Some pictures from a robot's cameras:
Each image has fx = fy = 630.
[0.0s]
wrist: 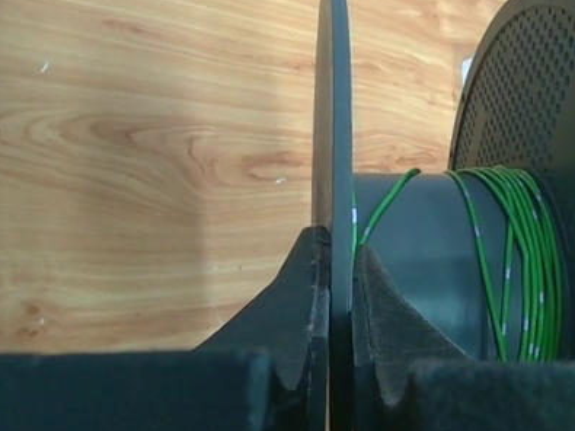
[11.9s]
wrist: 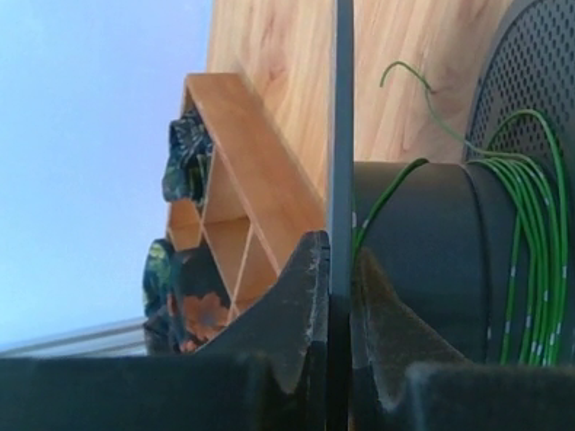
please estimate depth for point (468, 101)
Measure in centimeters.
approx. 28.2 cm
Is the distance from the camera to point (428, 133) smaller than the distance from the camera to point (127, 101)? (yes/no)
yes
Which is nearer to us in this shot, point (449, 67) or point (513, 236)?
point (513, 236)
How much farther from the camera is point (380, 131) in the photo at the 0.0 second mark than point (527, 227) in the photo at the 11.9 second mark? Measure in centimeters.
35.2 cm
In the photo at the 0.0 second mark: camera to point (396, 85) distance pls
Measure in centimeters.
approx. 53.6 cm
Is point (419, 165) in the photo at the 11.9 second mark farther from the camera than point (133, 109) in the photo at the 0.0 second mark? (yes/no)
no
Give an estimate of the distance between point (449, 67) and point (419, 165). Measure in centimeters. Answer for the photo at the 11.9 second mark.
approx. 12.4 cm
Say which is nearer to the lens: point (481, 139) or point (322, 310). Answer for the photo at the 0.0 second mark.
point (322, 310)
